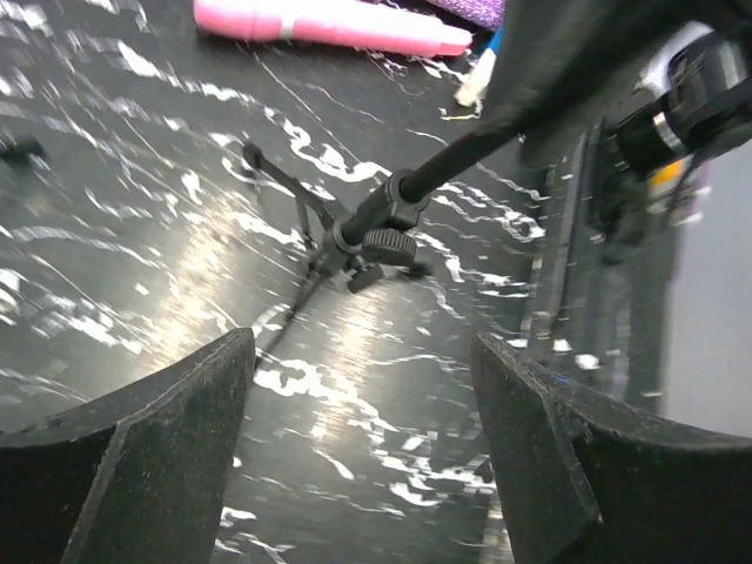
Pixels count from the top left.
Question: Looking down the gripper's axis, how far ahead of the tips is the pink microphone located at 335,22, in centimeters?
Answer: Around 31.2cm.

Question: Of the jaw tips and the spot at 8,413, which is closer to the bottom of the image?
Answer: The spot at 8,413.

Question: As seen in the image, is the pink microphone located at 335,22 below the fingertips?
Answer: No.

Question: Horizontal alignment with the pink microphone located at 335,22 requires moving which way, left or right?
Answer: Left.

